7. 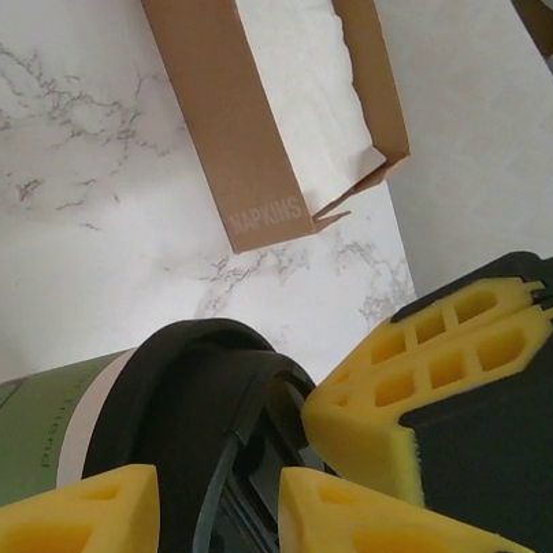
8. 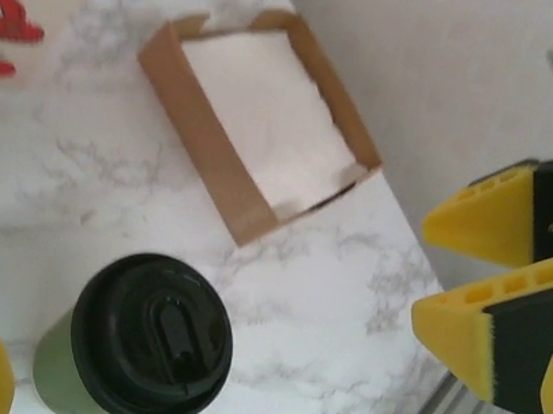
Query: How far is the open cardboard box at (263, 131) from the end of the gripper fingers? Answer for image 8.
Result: 17.6 inches
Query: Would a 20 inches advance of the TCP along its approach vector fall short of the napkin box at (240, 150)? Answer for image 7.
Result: No
